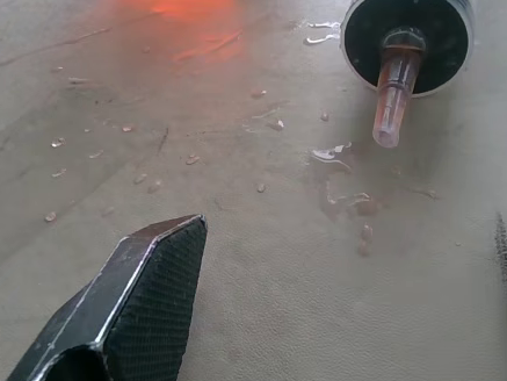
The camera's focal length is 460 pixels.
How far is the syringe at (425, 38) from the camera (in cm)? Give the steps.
True span ≈ 3.3 cm
Opposite edges: (343, 32), (473, 43)
Span in the image = sqrt((473 - 343)^2 + (43 - 32)^2) = 130 px
Depth = focal length * true span / span in the image = 460 * 3.3 / 130 = 11.7 cm
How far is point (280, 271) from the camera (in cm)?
10.8
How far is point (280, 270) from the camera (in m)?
0.108
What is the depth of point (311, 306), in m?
0.102
